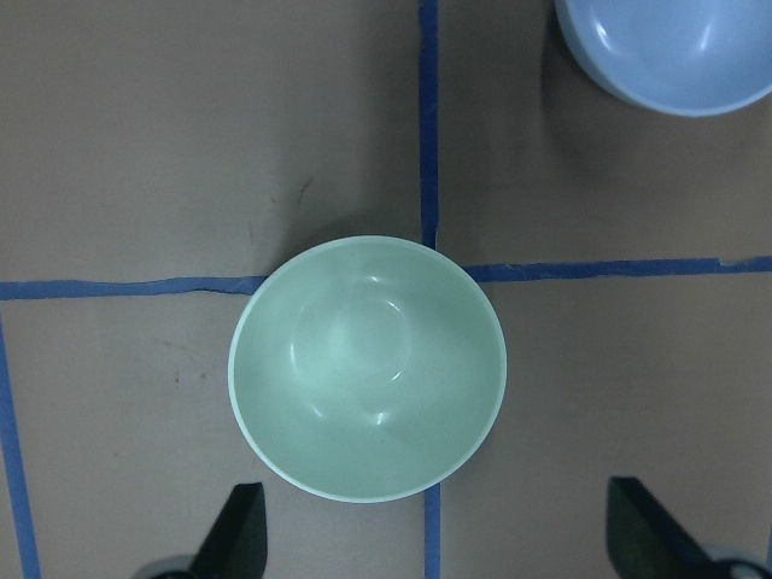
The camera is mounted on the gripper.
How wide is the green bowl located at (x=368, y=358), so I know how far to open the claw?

around 13.6cm

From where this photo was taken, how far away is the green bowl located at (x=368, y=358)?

around 32.1cm

